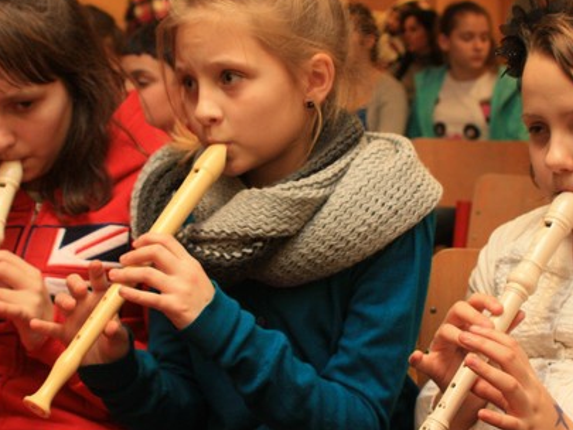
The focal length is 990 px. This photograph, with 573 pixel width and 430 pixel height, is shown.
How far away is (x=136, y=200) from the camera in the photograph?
4.61 feet

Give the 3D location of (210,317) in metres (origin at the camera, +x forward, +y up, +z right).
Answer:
(1.12, -0.12, -0.09)

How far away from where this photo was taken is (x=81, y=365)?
1285 mm

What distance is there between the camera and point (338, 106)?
1388 mm

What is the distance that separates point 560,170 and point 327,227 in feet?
0.95

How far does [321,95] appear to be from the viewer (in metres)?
1.35

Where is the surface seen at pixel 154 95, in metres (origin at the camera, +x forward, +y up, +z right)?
(2.50, 0.30, -0.33)

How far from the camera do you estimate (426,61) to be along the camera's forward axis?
15.6 ft

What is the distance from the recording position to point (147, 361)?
1324mm

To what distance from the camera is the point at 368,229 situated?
4.06 feet

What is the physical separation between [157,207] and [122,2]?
475 centimetres

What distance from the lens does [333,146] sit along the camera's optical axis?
1.34 m

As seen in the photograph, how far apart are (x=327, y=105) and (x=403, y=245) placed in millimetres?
234

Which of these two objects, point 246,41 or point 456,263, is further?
point 456,263

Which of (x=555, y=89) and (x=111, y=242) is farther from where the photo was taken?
(x=111, y=242)

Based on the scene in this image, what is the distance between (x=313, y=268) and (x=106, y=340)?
277 mm

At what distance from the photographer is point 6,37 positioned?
1.43 m

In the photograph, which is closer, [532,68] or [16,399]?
[532,68]

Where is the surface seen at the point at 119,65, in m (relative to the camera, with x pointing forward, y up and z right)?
(1.73, 0.26, -0.29)

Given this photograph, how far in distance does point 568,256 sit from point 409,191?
0.22 m

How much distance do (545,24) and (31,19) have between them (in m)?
0.74
